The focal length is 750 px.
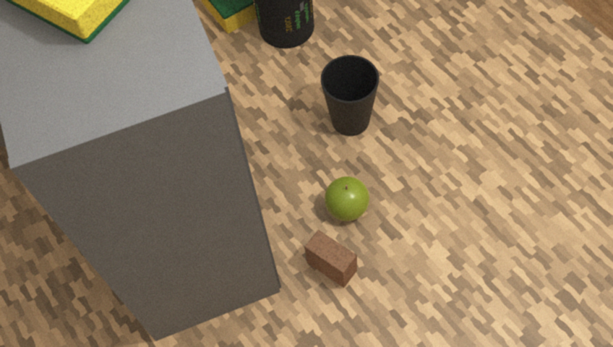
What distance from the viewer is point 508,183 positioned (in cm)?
104.0

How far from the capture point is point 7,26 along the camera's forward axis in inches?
24.80

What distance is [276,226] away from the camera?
1.030m

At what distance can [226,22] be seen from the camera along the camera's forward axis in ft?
3.839

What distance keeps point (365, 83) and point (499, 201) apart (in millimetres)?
246

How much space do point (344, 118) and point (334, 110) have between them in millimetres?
18

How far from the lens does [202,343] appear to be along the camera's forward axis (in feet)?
3.144

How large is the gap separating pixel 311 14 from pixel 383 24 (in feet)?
0.397

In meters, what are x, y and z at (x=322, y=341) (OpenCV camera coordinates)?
(0.020, 0.212, 0.950)

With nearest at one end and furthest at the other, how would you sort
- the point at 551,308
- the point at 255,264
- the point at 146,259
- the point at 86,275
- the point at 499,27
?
the point at 146,259 → the point at 255,264 → the point at 551,308 → the point at 86,275 → the point at 499,27

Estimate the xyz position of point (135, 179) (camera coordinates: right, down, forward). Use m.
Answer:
(-0.145, 0.005, 0.638)

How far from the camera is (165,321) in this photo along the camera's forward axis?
921 mm

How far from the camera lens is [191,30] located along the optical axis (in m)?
0.616

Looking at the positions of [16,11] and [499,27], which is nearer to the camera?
[16,11]

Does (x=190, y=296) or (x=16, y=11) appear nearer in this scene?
(x=16, y=11)

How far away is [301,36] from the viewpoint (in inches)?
45.67

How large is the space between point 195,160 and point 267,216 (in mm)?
400

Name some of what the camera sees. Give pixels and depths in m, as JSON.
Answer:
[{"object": "box", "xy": [331, 258], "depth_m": 0.943}, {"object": "cup", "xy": [350, 87], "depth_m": 1.082}]
